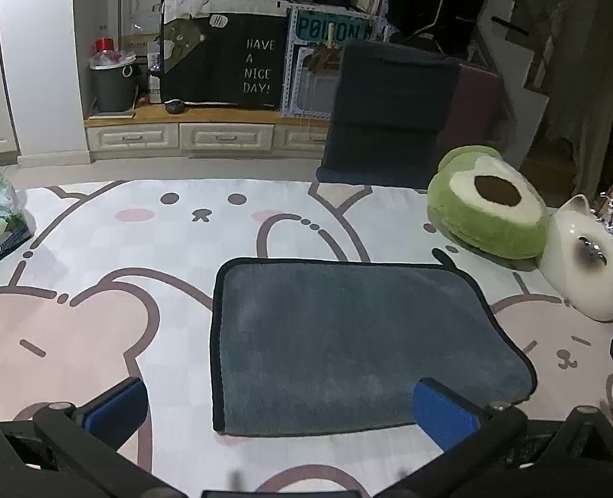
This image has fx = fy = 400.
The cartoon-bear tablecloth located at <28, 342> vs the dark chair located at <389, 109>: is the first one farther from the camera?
No
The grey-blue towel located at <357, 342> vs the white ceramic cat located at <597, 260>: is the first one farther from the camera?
No
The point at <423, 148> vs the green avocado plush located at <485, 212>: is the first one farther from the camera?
Yes
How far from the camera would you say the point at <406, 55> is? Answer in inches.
Around 41.1 in
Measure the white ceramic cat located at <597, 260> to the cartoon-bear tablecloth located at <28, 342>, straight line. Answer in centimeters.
Around 65.4 cm
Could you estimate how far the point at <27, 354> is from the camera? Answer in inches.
Around 11.7 in
